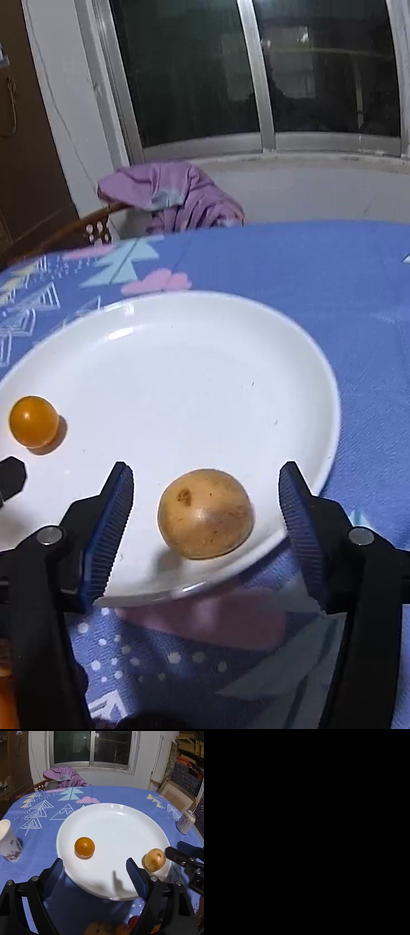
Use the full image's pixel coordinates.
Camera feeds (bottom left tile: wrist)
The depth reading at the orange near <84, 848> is 16.2 cm.
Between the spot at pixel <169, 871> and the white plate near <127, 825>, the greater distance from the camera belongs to the white plate near <127, 825>.
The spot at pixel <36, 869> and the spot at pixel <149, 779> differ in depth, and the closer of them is the spot at pixel <36, 869>.
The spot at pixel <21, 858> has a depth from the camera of 16.2 cm.
